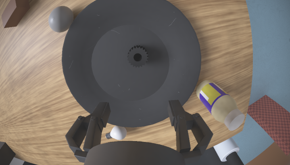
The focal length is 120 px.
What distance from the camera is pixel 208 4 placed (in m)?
0.157

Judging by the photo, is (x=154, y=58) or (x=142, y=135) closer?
(x=154, y=58)

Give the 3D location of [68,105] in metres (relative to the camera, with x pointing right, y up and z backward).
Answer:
(-0.167, -0.049, -0.224)

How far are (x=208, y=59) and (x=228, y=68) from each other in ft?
0.183

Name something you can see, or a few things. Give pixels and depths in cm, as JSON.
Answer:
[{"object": "ball", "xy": [61, 19], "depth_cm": 12.5}, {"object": "gear", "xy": [137, 59], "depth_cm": 17.4}, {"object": "bottle", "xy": [220, 105], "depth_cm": 14.9}, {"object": "plate", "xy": [109, 66], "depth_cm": 19.2}, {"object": "bulb", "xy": [117, 132], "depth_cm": 22.1}]

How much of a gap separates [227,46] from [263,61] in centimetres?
157.2

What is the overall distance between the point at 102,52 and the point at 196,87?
0.180m

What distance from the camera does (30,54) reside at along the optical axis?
0.174 metres

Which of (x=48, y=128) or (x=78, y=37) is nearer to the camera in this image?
(x=78, y=37)

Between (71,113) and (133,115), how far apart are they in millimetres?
144

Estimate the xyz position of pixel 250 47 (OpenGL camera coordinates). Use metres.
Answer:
(0.234, 0.075, -0.188)

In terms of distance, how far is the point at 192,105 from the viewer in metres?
0.236

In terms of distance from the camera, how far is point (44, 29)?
0.158 metres

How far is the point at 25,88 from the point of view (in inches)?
8.06

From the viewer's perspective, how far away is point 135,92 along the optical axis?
21.2 centimetres

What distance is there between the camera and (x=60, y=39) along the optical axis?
0.170 meters

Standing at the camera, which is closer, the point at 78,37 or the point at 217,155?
the point at 78,37

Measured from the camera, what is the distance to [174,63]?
0.191 metres
